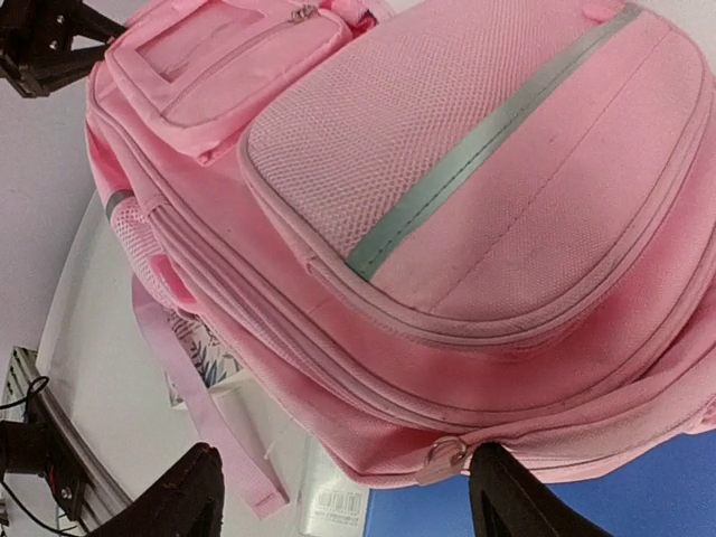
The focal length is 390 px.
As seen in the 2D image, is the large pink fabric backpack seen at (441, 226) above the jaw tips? Yep
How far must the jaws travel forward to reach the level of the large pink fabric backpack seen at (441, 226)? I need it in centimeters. 4.4
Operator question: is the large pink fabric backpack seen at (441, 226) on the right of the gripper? Yep
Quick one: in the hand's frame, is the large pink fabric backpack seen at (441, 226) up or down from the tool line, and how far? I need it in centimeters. up 4.9
